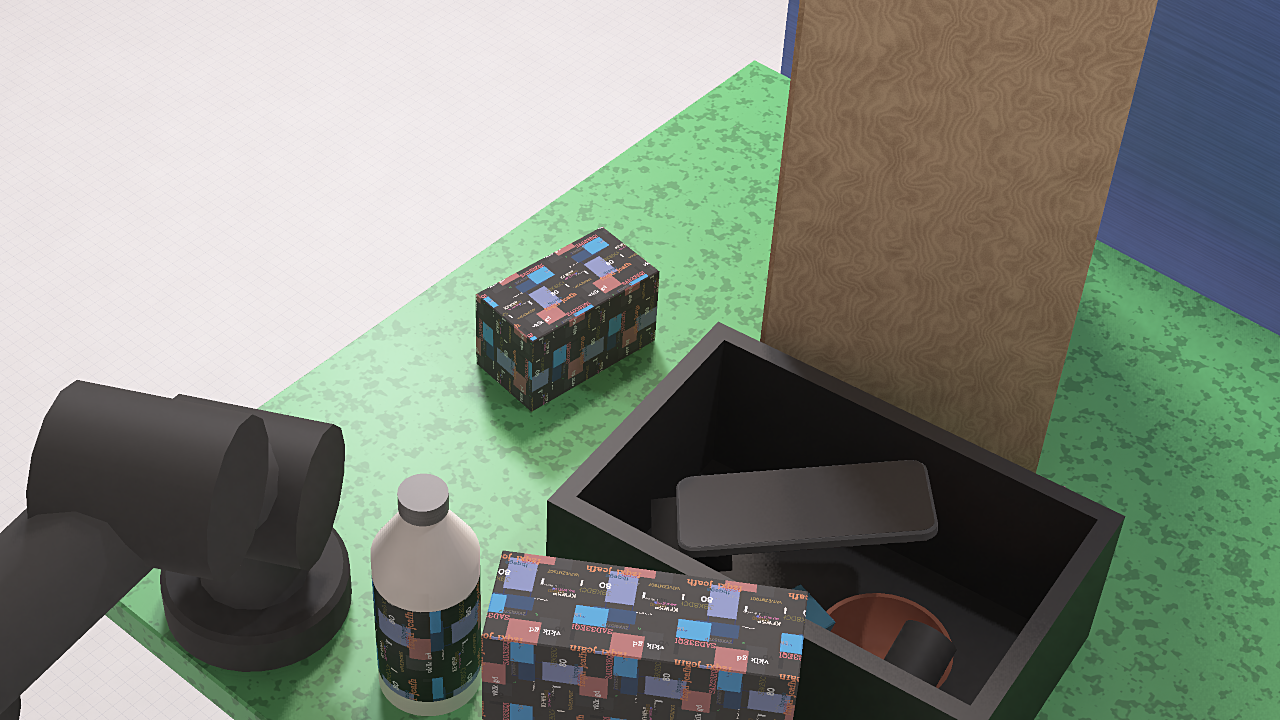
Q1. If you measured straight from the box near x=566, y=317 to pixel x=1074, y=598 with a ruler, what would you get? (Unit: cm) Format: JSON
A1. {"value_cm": 42}

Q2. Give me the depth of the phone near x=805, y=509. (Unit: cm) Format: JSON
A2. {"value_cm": 132}

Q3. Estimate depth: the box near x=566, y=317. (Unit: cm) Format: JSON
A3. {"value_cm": 150}

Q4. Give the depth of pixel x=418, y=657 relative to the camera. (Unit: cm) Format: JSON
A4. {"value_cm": 129}

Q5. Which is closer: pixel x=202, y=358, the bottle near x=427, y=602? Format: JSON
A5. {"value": "bottle near x=427, y=602"}

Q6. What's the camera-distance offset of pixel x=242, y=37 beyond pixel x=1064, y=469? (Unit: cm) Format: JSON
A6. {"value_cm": 155}

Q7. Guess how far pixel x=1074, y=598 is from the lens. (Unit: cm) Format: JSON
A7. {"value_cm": 128}

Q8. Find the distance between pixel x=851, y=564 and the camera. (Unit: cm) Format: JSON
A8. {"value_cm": 143}

